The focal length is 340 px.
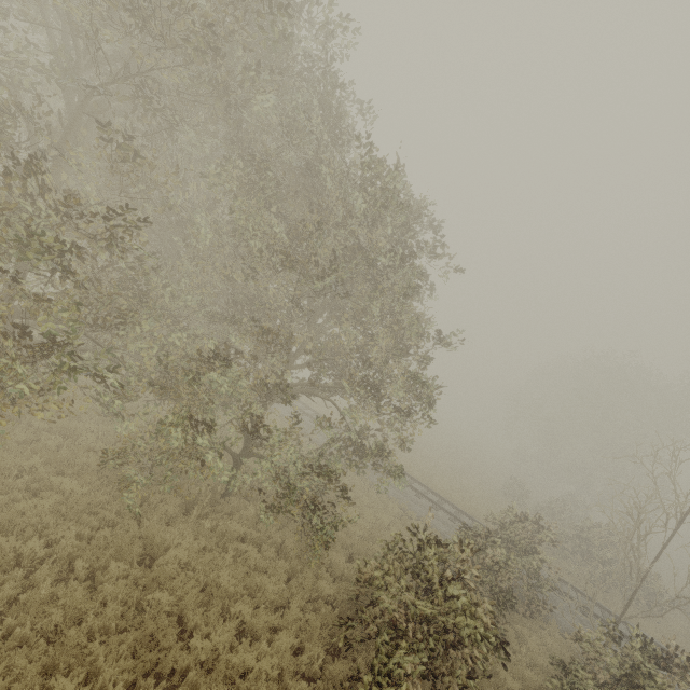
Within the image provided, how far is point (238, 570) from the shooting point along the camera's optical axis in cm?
858

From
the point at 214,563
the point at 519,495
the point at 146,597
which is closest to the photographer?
the point at 146,597

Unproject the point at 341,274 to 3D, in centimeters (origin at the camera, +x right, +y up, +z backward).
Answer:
(-8, 158, -771)

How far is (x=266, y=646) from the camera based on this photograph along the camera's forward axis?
7309mm

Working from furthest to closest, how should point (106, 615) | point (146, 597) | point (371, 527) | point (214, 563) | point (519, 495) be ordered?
point (519, 495) → point (371, 527) → point (214, 563) → point (146, 597) → point (106, 615)

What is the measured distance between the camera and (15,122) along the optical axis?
704 centimetres

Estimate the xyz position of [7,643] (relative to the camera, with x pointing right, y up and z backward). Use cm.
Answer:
(-547, -483, -559)

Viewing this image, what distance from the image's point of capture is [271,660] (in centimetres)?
678

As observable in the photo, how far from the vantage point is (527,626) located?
12.6m

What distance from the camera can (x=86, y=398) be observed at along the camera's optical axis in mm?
6984

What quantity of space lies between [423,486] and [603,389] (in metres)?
24.4

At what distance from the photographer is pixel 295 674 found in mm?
7379

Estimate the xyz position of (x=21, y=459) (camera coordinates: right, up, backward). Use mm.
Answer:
(-8525, -3021, -9078)

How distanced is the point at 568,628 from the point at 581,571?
7.60 metres

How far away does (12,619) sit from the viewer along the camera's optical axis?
5812 millimetres

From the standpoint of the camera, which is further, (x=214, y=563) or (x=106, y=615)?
(x=214, y=563)

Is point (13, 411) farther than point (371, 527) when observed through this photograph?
No

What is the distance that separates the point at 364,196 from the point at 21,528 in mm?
10298

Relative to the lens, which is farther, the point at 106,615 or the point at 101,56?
the point at 101,56
